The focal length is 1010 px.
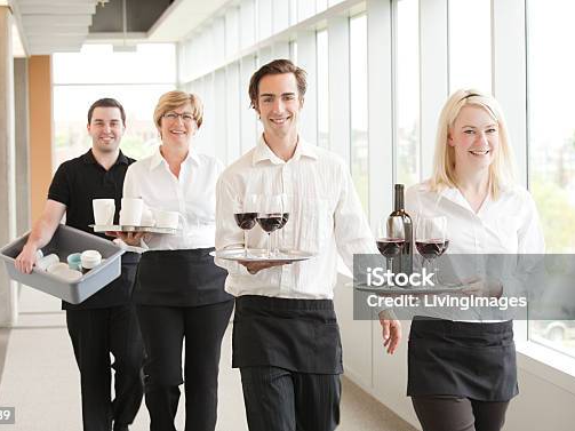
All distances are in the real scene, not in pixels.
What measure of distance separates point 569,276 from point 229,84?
9.68m

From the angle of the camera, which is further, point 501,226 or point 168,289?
point 168,289

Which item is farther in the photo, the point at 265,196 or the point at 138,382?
the point at 138,382

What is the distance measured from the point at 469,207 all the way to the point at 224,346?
6144mm

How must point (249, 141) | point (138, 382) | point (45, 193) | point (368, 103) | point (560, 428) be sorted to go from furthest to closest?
1. point (45, 193)
2. point (249, 141)
3. point (368, 103)
4. point (138, 382)
5. point (560, 428)

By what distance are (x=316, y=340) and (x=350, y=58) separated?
5098mm

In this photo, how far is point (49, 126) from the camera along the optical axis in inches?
702

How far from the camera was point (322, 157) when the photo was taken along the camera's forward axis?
12.1 feet

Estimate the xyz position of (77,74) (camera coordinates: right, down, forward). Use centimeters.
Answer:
(-377, -252, 1809)

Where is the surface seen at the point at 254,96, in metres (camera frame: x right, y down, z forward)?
(-0.12, -0.44, 3.70)

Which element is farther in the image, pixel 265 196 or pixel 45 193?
pixel 45 193

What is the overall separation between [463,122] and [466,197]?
256 millimetres

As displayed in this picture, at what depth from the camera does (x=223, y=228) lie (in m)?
3.74

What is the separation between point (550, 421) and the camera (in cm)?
435

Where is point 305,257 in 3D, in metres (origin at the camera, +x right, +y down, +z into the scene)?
(0.06, 0.14, 3.42)

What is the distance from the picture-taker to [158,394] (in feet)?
15.5

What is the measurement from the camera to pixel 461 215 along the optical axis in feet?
11.1

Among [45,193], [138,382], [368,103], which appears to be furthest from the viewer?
[45,193]

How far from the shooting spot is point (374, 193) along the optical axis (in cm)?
760

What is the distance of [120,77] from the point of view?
59.3 feet

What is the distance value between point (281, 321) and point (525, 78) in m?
2.27

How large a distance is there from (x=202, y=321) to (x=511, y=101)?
1.92 metres

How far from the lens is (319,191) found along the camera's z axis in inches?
144
